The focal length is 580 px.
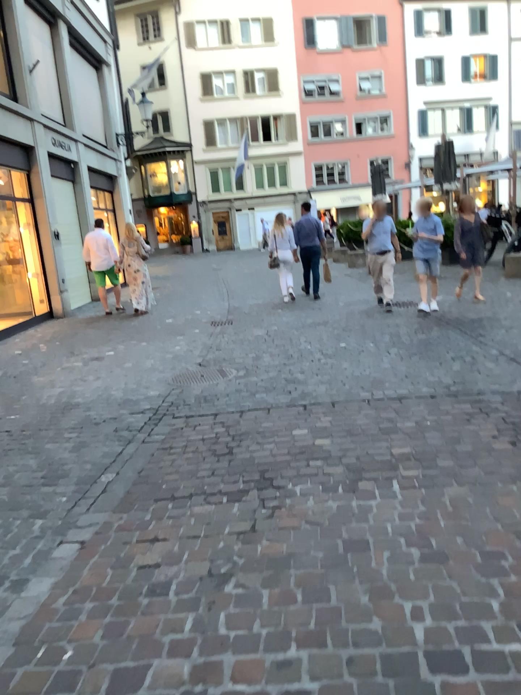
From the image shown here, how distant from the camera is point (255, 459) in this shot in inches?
133

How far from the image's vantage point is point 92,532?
9.05 feet

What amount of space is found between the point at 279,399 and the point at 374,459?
4.63 ft

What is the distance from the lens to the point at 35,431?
430 centimetres

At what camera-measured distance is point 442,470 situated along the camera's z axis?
2.93 meters

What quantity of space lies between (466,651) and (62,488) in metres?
2.35

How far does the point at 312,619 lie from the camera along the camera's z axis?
1927 mm

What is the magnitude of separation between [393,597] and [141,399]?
3.29 m

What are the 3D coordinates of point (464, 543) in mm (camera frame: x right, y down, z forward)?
(811, 804, 2281)

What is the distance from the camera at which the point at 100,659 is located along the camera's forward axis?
1.88 m

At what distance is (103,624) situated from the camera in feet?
6.75

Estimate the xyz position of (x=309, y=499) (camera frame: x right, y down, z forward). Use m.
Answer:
(0.24, 0.77, 2.77)

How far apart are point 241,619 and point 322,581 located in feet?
1.10

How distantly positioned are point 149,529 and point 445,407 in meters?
2.17

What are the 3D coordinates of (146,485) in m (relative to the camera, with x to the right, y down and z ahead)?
(-0.63, 0.81, 3.20)

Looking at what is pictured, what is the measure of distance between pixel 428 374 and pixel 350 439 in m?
1.46

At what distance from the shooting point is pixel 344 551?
7.55 ft

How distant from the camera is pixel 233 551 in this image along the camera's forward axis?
7.89 feet
